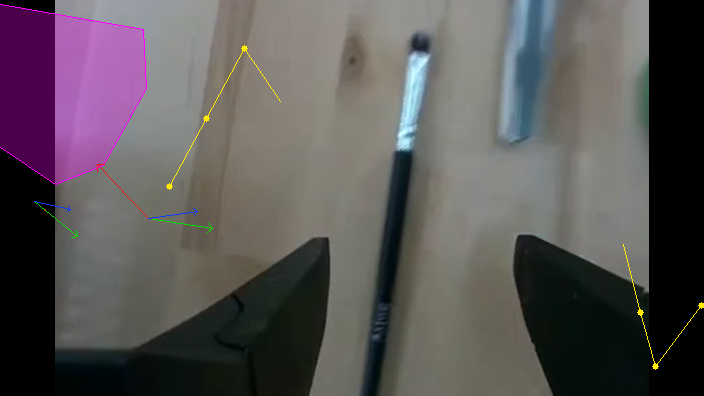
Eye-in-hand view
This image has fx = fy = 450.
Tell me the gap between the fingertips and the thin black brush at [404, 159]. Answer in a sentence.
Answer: It's 3.6cm.
